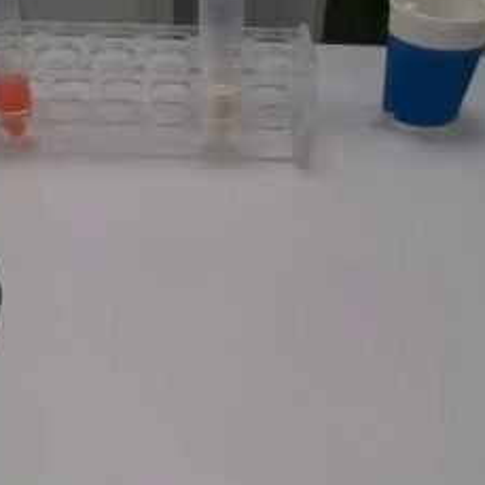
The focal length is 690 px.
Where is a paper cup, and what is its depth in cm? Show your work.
Position in the image: (441, 24)
Opposite edges: (388, 55), (477, 61)
Apparent size = √((477 - 388)² + (61 - 55)²) = 89 px
Real size ≈ 6.2 cm
Depth = focal length · real size / apparent size = 690 · 6.2 / 89 = 48.1 cm
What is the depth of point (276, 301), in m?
0.375
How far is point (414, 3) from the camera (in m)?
0.511
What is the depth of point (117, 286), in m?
0.381
